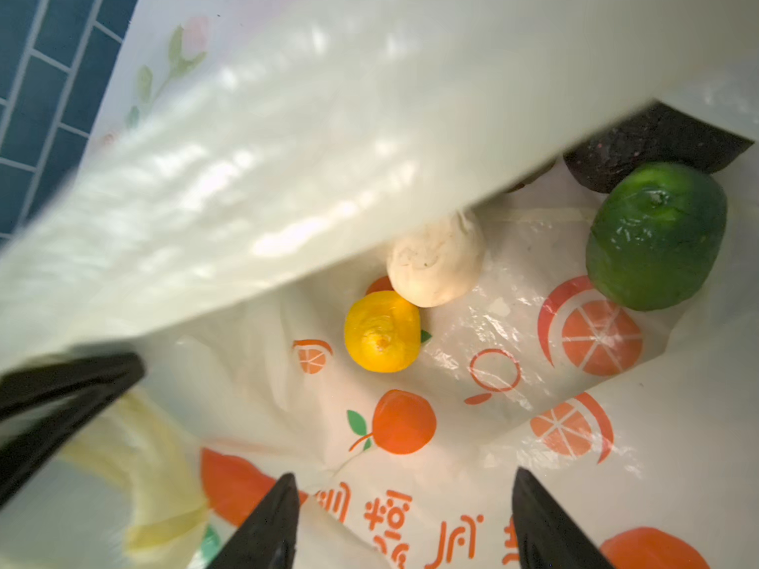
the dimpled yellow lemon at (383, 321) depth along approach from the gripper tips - 12 centimeters
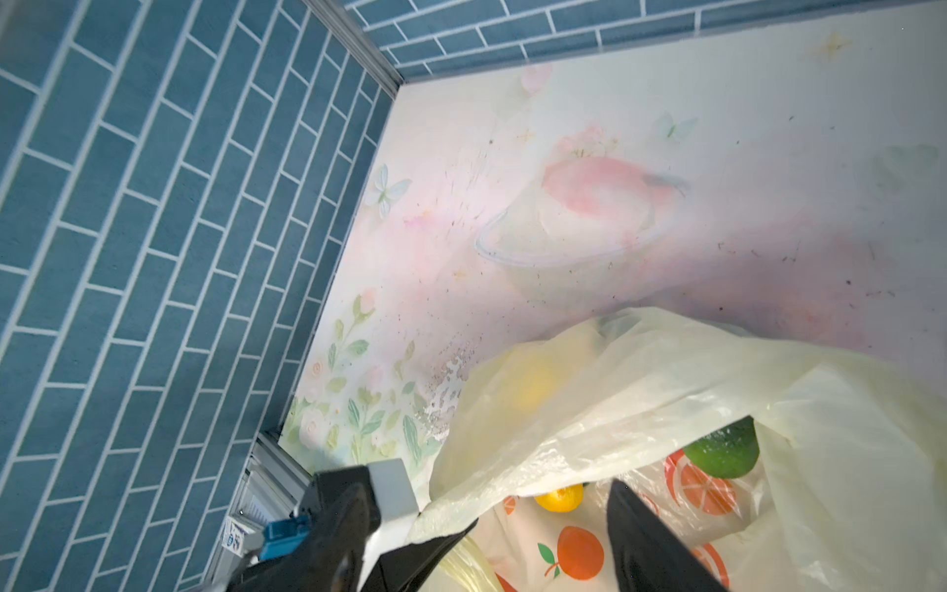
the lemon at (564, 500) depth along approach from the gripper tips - 16 centimeters
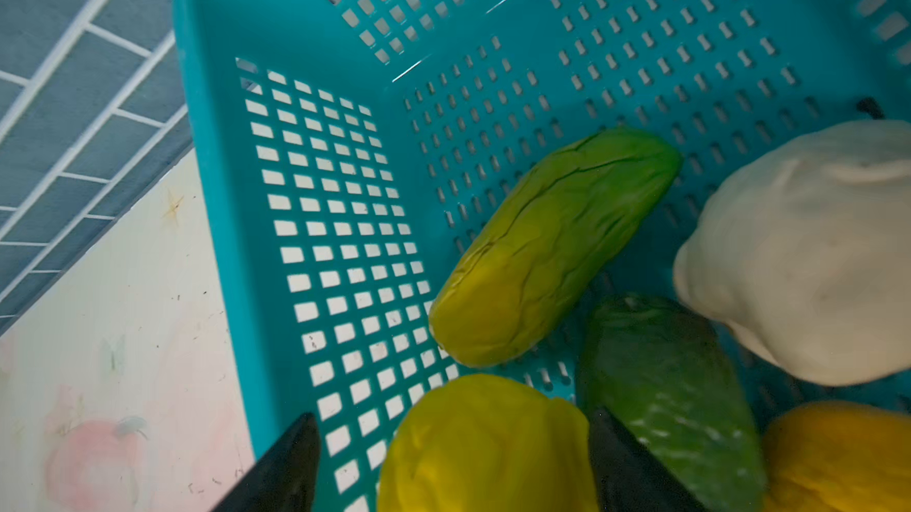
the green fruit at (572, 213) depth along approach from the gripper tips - 6 centimeters
